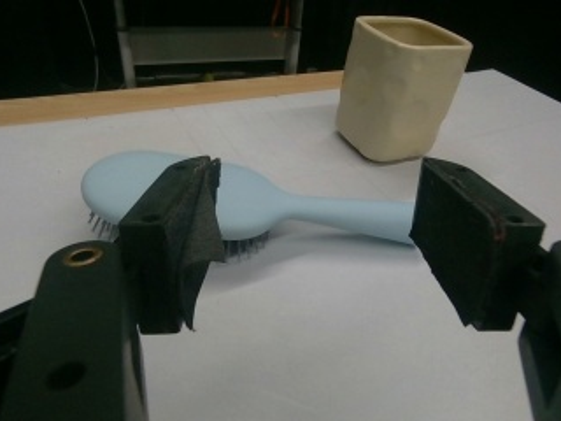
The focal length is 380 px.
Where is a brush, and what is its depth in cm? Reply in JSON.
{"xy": [256, 206], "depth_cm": 23.6}
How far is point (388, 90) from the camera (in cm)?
30.7
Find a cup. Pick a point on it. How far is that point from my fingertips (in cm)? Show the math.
Where the fingertips would meet: pixel (313, 194), depth ≈ 10.8 cm
Cup: pixel (409, 57), depth ≈ 28.8 cm
Forward = object depth - fingertip depth = 28.8 - 10.8 = 18.0 cm
Right of the fingertips ≈ 8.1 cm
Down from the fingertips ≈ -11.2 cm
Straight-line distance = √(forward² + right² + down²) = √(18.0² + 8.1² + (-11.2)²) = 22.7 cm
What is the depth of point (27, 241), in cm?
23.7
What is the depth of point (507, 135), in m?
0.441
